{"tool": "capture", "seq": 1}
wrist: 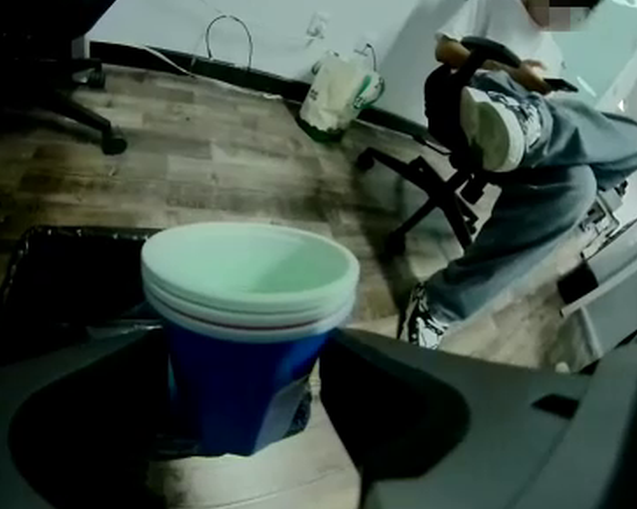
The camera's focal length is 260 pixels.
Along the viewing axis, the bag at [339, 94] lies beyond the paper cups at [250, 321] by 83.2 centimeters.
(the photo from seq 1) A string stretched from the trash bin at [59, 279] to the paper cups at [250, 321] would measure 27.6 centimeters.
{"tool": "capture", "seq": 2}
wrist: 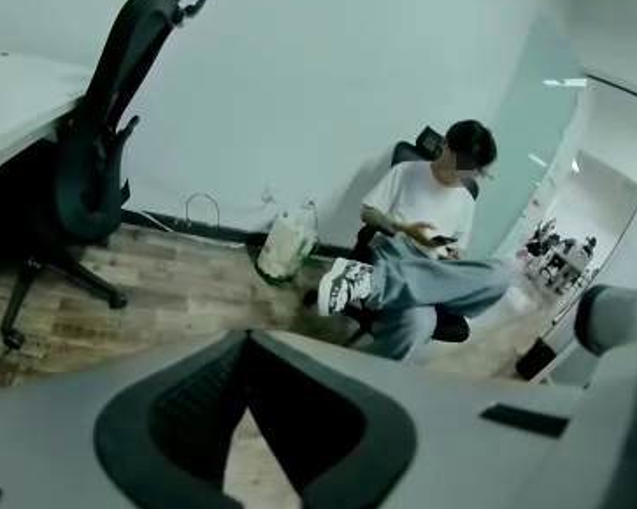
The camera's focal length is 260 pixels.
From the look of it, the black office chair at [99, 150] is 49.2 centimeters from the camera.
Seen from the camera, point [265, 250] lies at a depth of 138.2 centimeters.
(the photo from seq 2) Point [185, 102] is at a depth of 86.9 centimeters.
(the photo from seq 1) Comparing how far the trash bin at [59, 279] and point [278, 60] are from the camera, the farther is point [278, 60].
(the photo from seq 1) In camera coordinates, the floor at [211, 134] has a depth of 73.5 centimeters.
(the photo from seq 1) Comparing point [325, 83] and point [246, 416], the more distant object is point [325, 83].
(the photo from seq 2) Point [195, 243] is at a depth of 131.8 centimeters.
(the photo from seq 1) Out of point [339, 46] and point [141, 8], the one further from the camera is point [339, 46].
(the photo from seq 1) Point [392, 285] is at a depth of 82.0 centimeters.
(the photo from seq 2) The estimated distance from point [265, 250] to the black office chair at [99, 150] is 96.2 centimeters.
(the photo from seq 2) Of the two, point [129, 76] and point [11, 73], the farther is point [129, 76].
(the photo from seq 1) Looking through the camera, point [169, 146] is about 62.2 centimeters away.
